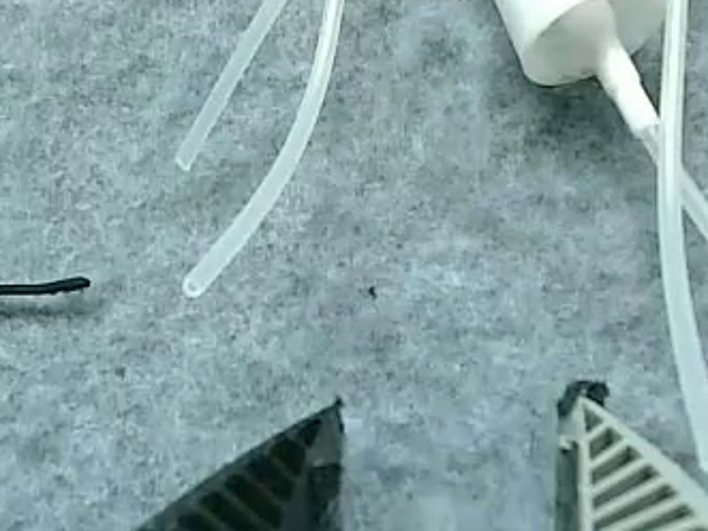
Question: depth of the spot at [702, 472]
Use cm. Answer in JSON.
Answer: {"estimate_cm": 13.2}

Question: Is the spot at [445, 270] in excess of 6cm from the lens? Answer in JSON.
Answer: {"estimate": true}

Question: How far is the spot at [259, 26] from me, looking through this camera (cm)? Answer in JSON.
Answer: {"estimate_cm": 17.2}

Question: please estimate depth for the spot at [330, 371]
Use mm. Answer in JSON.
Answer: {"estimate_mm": 149}

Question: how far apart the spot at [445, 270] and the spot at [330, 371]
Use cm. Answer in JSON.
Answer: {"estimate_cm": 2.4}

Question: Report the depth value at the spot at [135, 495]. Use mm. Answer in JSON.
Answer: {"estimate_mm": 150}

